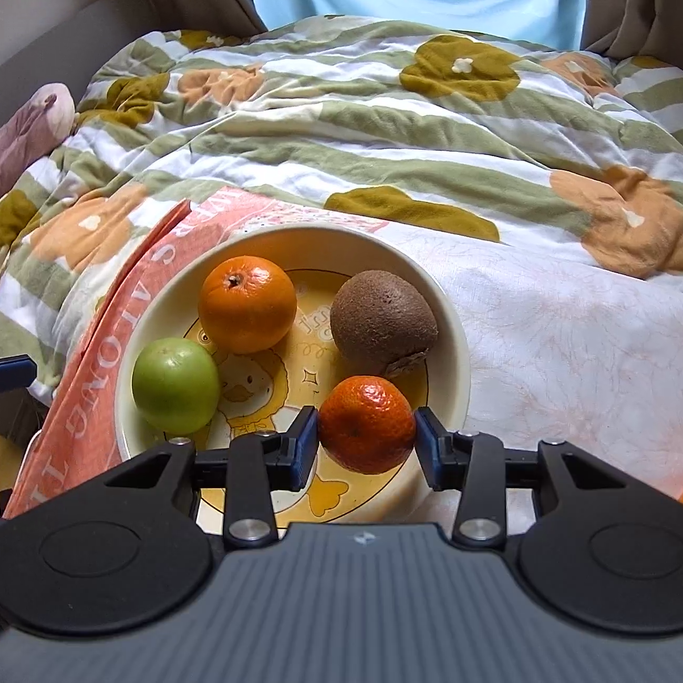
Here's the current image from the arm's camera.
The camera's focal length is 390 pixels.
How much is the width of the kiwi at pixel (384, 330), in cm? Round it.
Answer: 5 centimetres
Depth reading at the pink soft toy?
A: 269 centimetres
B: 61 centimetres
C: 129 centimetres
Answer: B
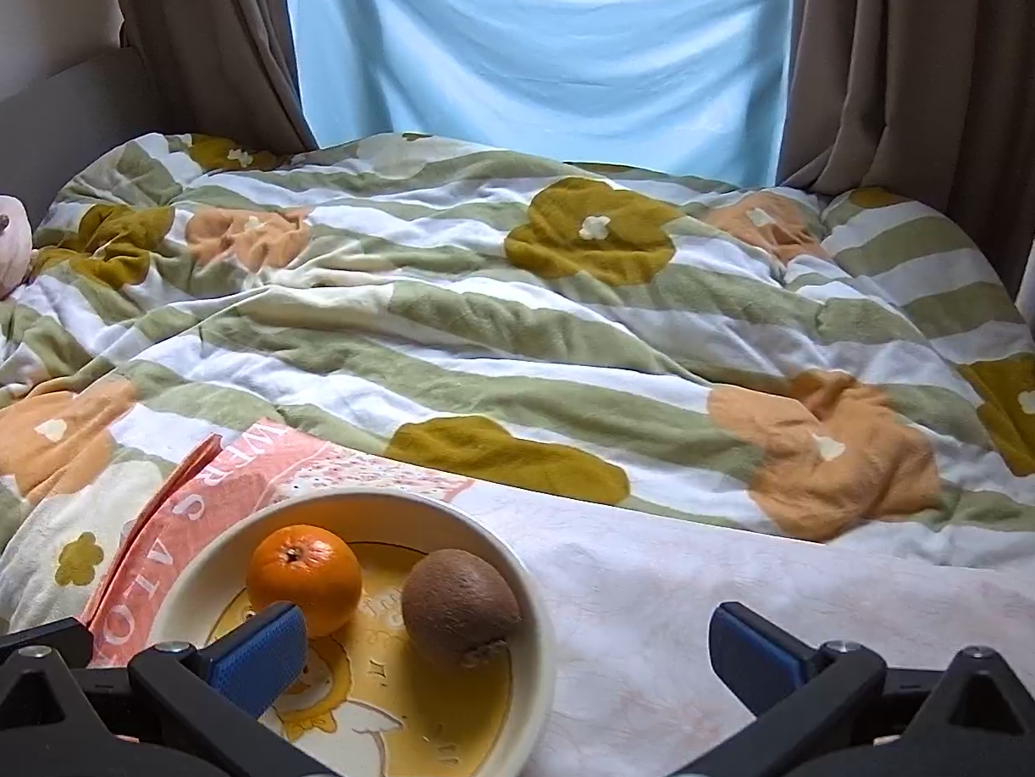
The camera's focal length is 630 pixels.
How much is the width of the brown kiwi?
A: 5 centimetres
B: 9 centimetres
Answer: A
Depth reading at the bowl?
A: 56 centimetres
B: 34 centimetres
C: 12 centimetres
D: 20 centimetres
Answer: B
